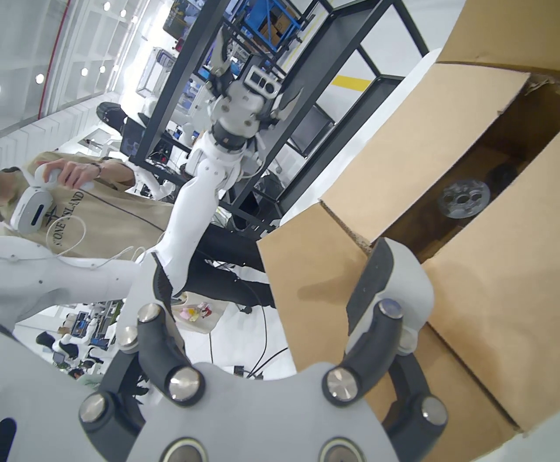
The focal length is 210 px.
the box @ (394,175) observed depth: 25.0 centimeters
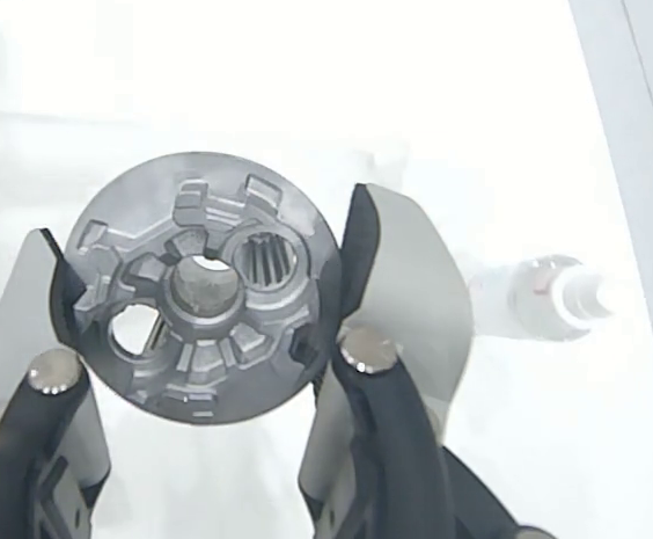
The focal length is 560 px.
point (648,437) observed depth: 37.2 centimeters
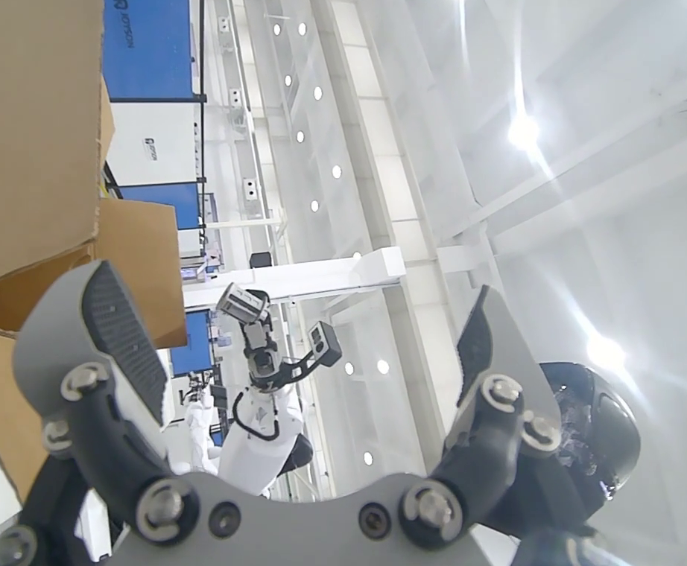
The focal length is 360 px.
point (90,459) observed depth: 6.2 centimeters
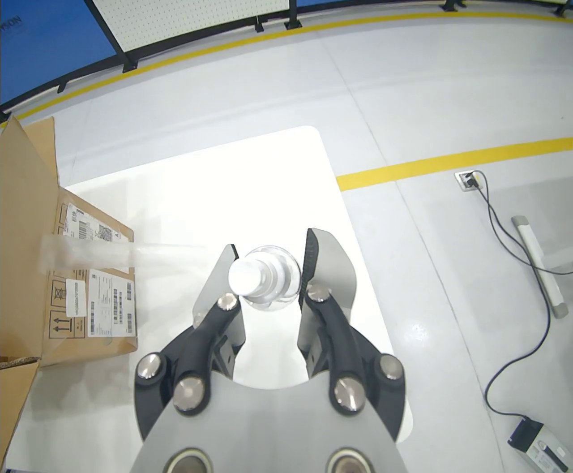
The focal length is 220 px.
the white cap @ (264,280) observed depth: 9.0 centimeters
